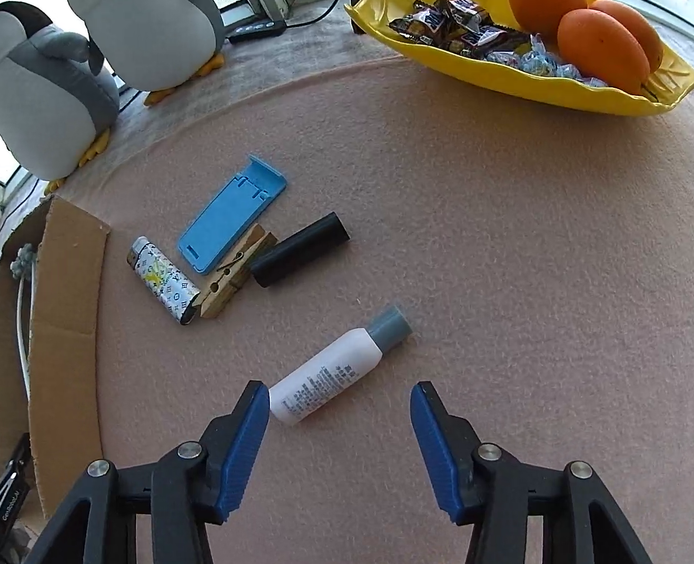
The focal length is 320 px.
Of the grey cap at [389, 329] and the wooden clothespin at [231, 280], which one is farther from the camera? The wooden clothespin.
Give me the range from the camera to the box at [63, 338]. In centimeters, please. Approximately 15.7 cm.
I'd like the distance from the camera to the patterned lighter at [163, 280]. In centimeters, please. Approximately 17.8 cm.
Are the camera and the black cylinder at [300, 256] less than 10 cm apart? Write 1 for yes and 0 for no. 0
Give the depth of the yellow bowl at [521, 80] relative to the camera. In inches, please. Approximately 4.9 in.
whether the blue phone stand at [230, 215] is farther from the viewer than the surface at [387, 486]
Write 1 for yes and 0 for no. 1
